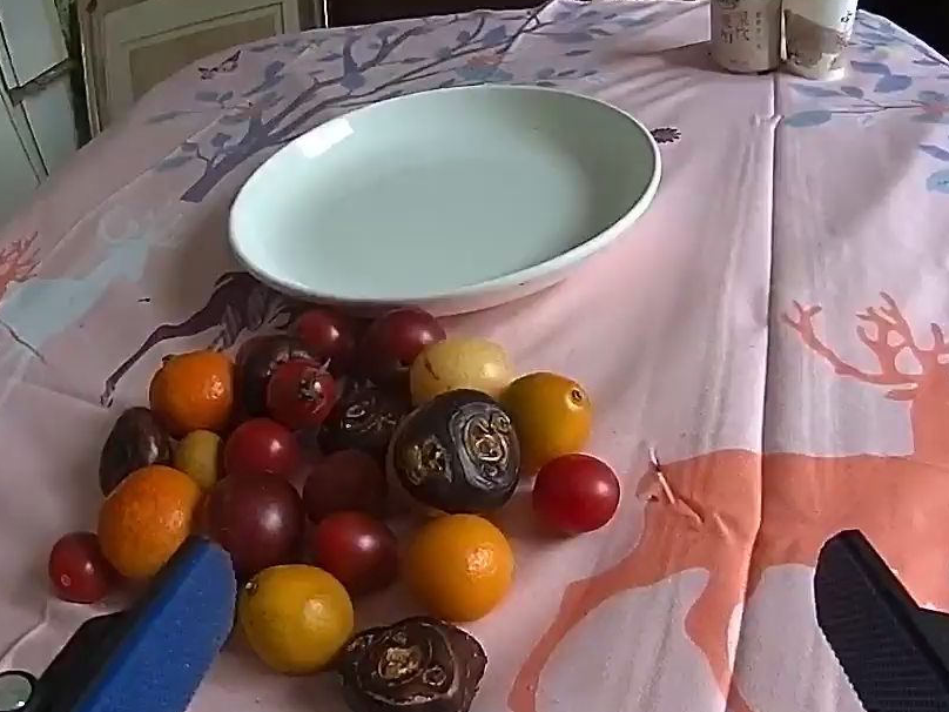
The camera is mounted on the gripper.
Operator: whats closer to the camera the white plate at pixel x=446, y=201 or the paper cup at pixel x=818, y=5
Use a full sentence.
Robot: Looking at the white plate at pixel x=446, y=201 and the paper cup at pixel x=818, y=5, the camera sits closer to the white plate.
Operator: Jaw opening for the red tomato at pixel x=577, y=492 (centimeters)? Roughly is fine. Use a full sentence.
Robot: A grasp on the red tomato at pixel x=577, y=492 requires a jaw opening of about 3 cm.
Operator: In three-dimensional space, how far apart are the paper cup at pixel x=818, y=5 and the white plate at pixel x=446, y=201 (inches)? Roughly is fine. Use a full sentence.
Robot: The straight-line distance between the paper cup at pixel x=818, y=5 and the white plate at pixel x=446, y=201 is 14 in.
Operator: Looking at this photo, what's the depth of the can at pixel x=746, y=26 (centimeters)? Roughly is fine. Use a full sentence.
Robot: The distance between the lens and the can at pixel x=746, y=26 is 57 cm.
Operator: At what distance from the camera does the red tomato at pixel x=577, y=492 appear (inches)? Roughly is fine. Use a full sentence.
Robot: Relative to the camera, the red tomato at pixel x=577, y=492 sits at a depth of 10 in.
